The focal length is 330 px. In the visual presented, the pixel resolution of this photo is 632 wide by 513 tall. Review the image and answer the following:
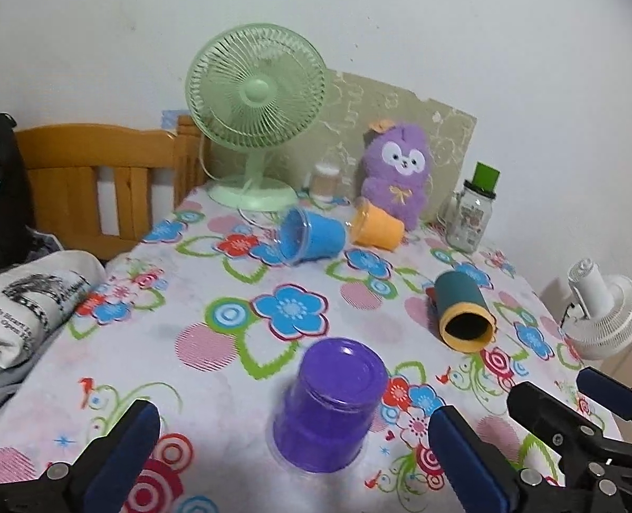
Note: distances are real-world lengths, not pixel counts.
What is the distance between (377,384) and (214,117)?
0.451 m

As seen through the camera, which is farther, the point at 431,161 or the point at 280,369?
the point at 431,161

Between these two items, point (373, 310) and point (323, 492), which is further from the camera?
point (373, 310)

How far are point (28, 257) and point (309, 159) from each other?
786mm

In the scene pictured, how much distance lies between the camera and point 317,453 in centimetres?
17.6

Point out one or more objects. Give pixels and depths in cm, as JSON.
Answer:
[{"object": "purple cup", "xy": [331, 412], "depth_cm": 16.0}, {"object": "flowered tablecloth", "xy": [231, 380], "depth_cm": 24.4}, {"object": "blue cup", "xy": [315, 239], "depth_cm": 41.1}, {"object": "green fan", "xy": [255, 115], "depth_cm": 45.7}, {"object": "orange cup", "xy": [379, 229], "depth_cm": 50.2}]

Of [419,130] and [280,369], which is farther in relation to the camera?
[419,130]

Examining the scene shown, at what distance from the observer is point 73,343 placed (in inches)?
8.99

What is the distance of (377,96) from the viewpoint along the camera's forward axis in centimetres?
63.1

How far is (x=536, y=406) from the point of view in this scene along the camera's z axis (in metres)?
0.106

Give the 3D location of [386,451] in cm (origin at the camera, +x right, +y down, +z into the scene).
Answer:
(5.8, 14.7, 21.4)

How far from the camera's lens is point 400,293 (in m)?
0.424

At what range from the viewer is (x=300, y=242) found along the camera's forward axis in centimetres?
43.4

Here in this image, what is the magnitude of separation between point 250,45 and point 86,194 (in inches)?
22.57

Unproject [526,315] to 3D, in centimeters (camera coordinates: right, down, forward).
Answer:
(36.3, 8.5, 46.7)

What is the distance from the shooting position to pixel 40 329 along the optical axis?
12.91 inches

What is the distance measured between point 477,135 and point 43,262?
0.972 m

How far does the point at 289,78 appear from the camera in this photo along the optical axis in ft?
1.436
